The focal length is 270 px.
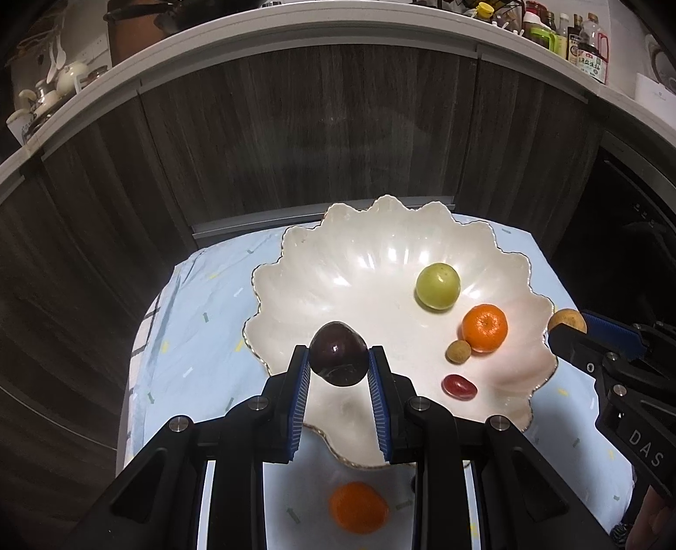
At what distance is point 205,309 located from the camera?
0.29 m

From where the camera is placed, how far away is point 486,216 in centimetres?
57.6

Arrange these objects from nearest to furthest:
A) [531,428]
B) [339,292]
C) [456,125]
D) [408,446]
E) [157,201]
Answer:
[408,446] → [531,428] → [339,292] → [456,125] → [157,201]

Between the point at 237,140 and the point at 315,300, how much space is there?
324 millimetres

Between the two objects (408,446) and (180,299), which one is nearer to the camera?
(408,446)

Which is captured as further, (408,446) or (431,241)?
(431,241)

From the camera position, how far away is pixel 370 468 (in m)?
0.13

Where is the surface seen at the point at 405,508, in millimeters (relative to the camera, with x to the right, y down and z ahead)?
(56, 188, 149)

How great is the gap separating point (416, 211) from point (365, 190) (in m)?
0.23

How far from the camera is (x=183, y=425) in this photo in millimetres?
62

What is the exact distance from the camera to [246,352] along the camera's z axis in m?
0.25

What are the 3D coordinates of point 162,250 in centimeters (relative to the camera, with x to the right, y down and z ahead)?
(-42.2, -6.2, 54.2)

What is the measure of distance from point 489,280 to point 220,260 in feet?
1.13

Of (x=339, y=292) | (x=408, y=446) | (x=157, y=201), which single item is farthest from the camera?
(x=157, y=201)

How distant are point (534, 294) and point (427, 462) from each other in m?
0.24

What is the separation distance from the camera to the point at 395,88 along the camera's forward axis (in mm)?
359

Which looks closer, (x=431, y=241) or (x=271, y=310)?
(x=271, y=310)

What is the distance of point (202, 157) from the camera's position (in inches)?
16.04

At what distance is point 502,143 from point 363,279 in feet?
1.45

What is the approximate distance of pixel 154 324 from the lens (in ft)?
0.90

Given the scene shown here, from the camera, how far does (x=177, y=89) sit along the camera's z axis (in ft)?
0.99

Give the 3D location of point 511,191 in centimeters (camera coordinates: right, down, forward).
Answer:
(41.5, -20.4, 52.2)

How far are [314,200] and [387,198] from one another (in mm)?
241
